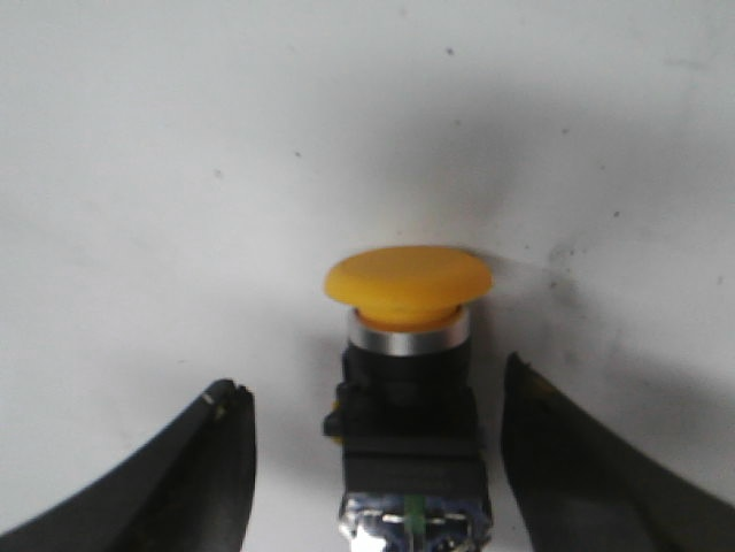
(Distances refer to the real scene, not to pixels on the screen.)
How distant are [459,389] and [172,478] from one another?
6.3 cm

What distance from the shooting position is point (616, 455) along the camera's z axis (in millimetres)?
81

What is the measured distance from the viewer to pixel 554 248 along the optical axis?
13.8 centimetres

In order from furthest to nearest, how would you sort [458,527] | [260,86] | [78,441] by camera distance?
[78,441] > [260,86] > [458,527]

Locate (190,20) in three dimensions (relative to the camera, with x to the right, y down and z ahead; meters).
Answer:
(-0.042, -0.058, 0.138)

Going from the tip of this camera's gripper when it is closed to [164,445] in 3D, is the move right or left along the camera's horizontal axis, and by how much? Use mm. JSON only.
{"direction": "left", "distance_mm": 33}

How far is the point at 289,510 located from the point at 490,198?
10.4 centimetres

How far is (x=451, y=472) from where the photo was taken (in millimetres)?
116

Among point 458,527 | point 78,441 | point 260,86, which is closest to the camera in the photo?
point 458,527

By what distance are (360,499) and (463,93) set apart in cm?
9.3

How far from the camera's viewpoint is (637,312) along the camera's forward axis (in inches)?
5.48

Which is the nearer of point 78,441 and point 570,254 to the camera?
point 570,254

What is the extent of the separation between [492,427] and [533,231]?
0.171 feet

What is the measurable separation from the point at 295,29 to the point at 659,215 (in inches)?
3.79

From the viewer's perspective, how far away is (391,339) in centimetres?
11.5

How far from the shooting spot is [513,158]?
13.5 centimetres

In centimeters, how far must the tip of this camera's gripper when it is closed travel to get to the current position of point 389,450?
0.7

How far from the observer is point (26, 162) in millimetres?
151

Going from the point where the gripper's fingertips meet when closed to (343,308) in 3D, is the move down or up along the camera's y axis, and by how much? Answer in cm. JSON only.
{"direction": "up", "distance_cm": 2.0}

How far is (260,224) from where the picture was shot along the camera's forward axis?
14.7cm

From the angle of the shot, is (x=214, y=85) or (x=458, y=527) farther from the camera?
(x=214, y=85)

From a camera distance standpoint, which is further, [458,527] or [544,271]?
[544,271]

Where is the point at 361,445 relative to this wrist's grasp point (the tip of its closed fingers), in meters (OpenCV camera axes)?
(-0.004, 0.006, 0.002)

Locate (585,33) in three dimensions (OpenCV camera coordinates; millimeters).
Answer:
(49, -51, 127)

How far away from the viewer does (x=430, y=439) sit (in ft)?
0.380

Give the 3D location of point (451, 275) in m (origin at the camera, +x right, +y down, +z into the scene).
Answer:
(0.019, 0.003, 0.121)

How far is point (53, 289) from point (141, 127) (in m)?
0.053
